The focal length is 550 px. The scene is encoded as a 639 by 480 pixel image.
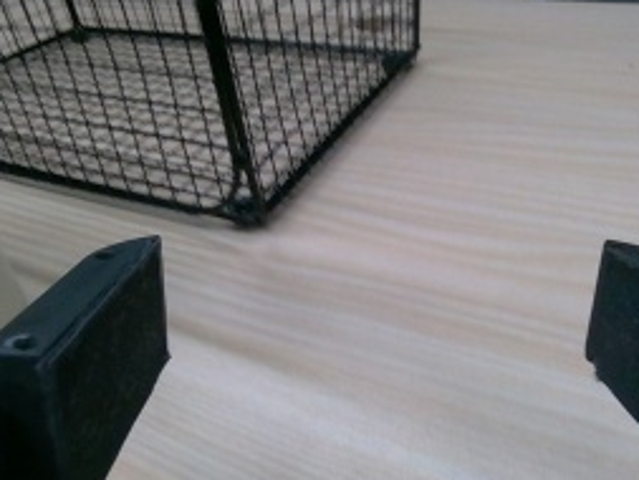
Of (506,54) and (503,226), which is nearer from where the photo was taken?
(503,226)

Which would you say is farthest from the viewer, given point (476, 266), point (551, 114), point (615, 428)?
point (551, 114)

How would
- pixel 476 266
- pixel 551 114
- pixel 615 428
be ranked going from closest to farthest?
pixel 615 428 → pixel 476 266 → pixel 551 114

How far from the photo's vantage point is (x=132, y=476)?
15.2 cm

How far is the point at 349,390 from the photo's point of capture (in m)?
0.17

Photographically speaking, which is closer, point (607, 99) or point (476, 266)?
point (476, 266)

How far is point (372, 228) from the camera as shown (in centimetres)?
22.9

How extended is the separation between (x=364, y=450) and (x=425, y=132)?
186mm

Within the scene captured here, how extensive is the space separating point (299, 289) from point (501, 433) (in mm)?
86

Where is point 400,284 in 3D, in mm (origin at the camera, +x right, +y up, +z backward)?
(29, -16, -201)

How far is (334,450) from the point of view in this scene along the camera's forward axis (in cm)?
15.1

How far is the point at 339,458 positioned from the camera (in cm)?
14.9

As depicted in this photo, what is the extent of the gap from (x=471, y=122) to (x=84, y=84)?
27.1 cm

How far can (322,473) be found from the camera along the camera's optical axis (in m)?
0.15

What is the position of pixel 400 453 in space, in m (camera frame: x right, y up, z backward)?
(0.022, -0.057, -0.149)

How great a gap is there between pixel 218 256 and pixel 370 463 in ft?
0.35

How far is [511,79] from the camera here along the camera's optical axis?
33.2 cm

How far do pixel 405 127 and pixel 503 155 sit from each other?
0.06 metres

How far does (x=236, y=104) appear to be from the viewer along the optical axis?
0.20 meters

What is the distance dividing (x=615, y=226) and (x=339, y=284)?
11.2cm

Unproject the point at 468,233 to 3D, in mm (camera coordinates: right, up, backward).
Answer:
(60, 3, -221)

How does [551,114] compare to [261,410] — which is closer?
[261,410]

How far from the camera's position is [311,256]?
21.9 cm
